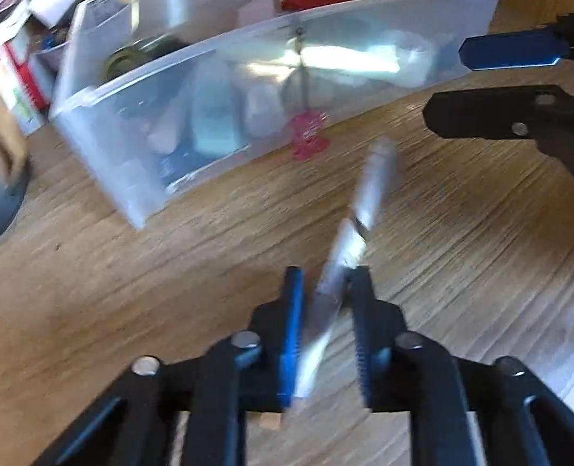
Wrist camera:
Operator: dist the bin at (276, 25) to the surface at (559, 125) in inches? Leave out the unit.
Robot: 4.1
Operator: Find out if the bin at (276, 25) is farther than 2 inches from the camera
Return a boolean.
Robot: true
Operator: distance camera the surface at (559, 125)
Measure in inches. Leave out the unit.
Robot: 2.7
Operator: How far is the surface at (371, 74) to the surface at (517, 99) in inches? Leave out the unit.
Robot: 3.6
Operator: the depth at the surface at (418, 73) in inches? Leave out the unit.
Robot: 6.8
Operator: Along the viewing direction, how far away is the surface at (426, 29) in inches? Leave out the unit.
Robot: 5.6
